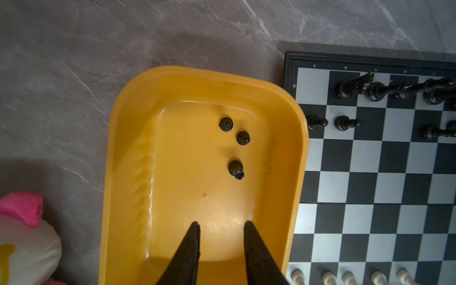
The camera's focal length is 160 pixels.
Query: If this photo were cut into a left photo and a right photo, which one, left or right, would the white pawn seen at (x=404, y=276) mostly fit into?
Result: right
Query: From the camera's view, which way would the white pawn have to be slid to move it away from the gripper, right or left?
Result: right
